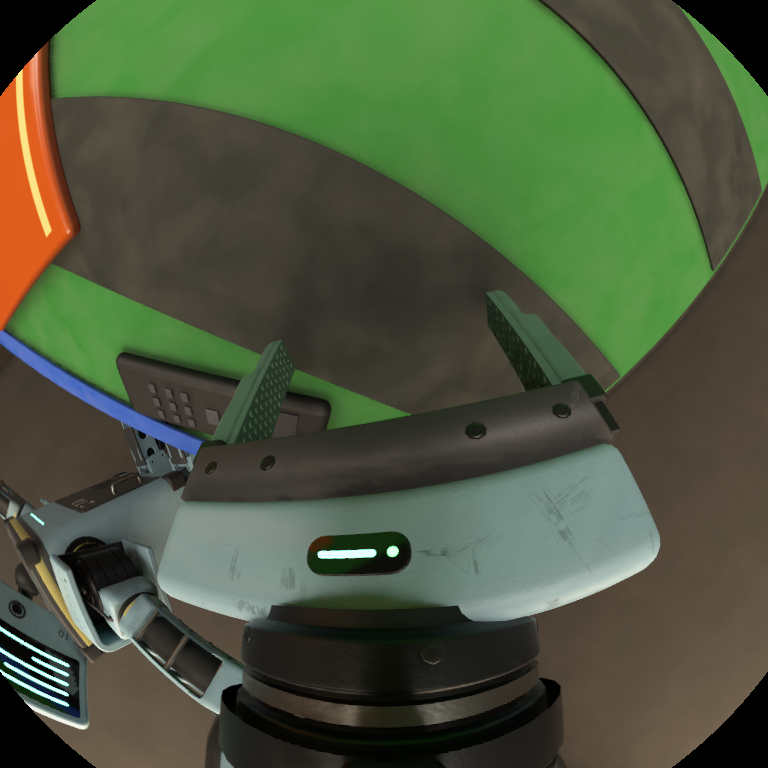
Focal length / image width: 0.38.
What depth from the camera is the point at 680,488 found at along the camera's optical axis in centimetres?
75.8

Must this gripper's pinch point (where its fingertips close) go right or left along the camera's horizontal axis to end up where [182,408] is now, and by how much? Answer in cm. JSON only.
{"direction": "left", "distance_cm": 16.3}

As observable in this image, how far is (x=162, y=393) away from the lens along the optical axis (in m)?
0.182

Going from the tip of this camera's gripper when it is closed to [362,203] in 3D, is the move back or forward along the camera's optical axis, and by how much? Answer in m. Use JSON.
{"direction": "back", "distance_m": 0.033}

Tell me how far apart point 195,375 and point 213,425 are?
5.0 centimetres

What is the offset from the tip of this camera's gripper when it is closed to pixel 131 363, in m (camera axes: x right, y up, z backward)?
(-0.196, -0.013, -0.014)

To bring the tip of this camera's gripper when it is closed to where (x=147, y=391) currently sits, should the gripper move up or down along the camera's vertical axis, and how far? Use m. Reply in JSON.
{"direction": "down", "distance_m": 0.035}

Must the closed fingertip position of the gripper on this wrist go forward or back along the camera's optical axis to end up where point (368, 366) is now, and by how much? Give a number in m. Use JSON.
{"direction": "forward", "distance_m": 0.036}

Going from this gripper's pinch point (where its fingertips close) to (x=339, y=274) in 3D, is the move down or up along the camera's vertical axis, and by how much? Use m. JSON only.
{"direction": "up", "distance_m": 0.029}

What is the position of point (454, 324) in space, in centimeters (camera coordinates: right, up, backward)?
(4.2, 3.5, -16.6)

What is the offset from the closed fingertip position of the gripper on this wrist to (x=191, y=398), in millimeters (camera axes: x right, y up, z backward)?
(-147, -39, -37)

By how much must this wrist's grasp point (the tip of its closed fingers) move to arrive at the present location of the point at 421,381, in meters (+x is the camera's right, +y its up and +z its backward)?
(0.026, -0.027, -0.046)

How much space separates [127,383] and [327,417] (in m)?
0.177

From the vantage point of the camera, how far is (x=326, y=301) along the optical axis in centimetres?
15.4

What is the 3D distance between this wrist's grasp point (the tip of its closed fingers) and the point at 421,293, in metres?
0.029

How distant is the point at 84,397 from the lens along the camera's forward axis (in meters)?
0.196

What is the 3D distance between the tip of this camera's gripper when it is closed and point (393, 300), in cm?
1.9

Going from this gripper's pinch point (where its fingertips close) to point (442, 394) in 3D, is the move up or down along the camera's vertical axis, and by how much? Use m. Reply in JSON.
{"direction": "down", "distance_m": 0.036}

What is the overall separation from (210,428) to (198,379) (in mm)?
54

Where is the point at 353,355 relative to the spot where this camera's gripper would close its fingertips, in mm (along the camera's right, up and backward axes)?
(-19, -11, -30)
